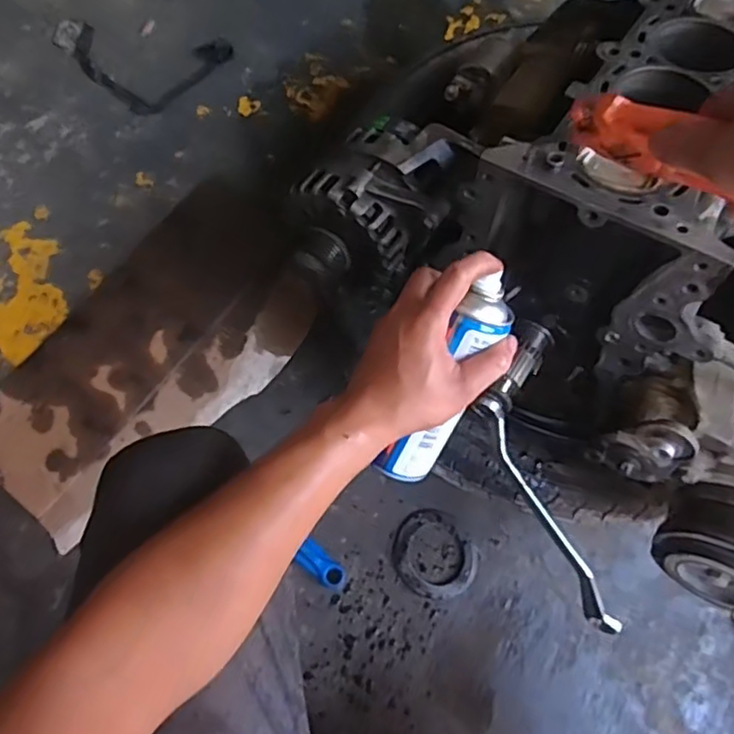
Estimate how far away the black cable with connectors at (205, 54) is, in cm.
98.6
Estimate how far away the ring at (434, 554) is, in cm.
74.2
